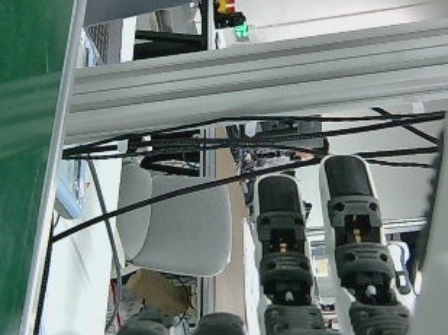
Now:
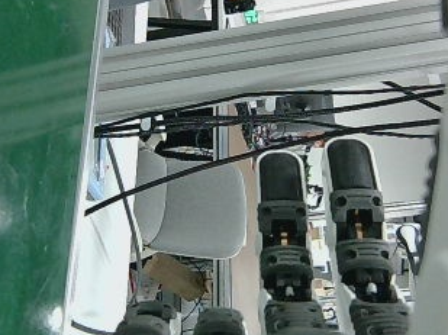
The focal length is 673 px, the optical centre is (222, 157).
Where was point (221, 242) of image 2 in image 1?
[205, 259]
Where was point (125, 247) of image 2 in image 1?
[105, 265]
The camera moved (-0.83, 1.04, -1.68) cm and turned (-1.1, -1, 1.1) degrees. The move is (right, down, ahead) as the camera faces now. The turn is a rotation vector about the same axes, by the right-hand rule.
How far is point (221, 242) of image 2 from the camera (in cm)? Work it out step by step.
In image 1: (205, 259)
Lens distortion: small
Corrected for the turn = (205, 259) rotated by (1.1, 1, -1.1) degrees = (219, 246)
Shift in y = 246 - 242 = 4 px, too small to triangulate
Depth ≈ 188.8 cm
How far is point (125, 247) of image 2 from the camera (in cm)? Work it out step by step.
In image 1: (105, 265)
Lens distortion: small
Corrected for the turn = (105, 265) rotated by (1.1, 1, -1.1) degrees = (119, 254)
Shift in y = 254 - 247 = 7 px, too small to triangulate
Depth ≈ 129.0 cm
